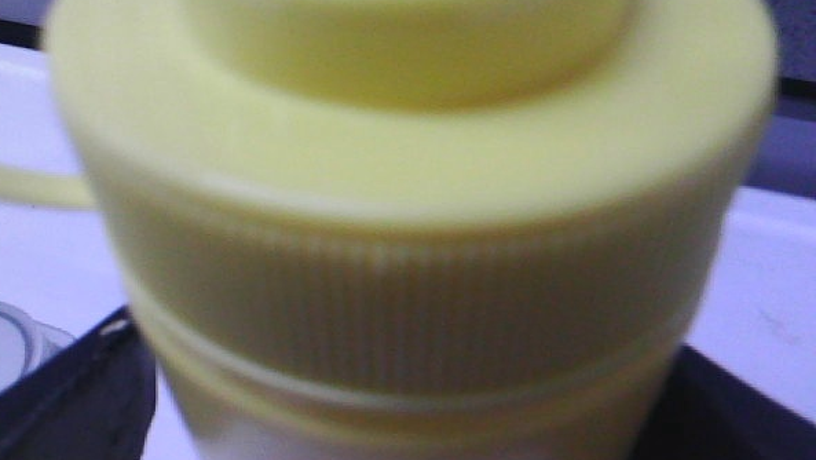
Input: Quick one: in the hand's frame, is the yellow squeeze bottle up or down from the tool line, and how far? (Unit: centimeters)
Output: 5.7 centimetres up
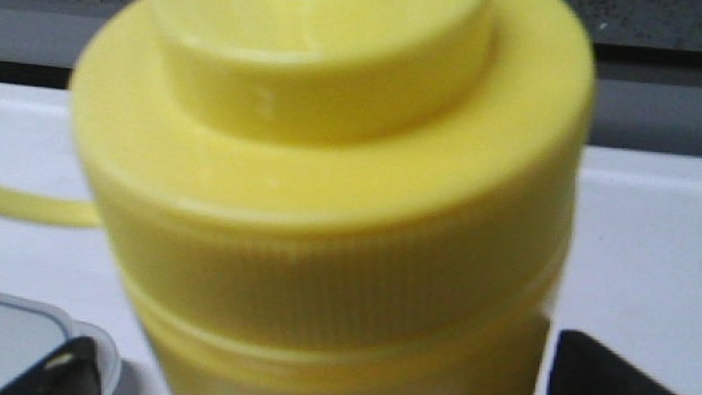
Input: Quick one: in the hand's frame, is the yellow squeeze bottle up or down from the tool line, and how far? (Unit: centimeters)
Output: 5.7 centimetres up
